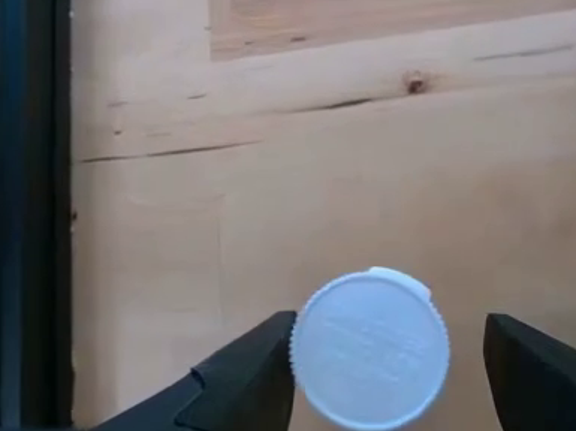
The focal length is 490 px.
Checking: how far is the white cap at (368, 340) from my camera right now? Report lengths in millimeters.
About 84 mm.

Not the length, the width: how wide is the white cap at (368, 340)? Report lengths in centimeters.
About 2.7 cm.

